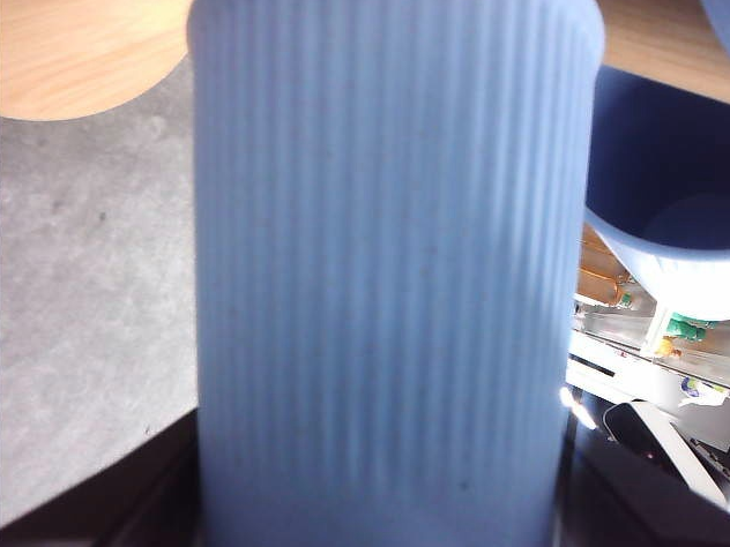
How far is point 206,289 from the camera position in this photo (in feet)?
0.253

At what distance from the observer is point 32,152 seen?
0.611 feet

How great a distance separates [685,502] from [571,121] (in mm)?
58

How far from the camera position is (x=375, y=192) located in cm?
6.4

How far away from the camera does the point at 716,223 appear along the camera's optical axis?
0.208 m

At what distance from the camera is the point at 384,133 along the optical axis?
0.208 feet

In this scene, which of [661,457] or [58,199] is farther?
[661,457]

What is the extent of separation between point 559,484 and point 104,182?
8.19 inches

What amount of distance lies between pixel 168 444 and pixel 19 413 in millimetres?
179

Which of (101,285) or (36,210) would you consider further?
(101,285)

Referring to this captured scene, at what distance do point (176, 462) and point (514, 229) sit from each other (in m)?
0.067

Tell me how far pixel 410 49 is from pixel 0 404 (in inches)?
9.19

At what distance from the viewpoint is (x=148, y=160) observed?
9.49 inches

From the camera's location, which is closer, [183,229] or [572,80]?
[572,80]

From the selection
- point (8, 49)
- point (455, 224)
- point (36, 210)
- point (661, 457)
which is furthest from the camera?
point (661, 457)

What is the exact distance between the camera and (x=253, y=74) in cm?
6.7

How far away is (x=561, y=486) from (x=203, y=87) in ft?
0.278

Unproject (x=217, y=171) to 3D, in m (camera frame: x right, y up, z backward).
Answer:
(-0.020, 0.014, -0.072)

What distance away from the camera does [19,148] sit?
0.181 meters

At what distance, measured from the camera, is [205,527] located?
89 millimetres

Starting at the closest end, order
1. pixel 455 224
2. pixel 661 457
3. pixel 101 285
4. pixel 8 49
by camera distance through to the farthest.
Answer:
pixel 455 224 < pixel 8 49 < pixel 101 285 < pixel 661 457

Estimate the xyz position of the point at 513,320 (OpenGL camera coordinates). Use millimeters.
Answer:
(20, -6, -70)

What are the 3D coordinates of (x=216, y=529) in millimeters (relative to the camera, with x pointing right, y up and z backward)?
(-23, -39, -82)
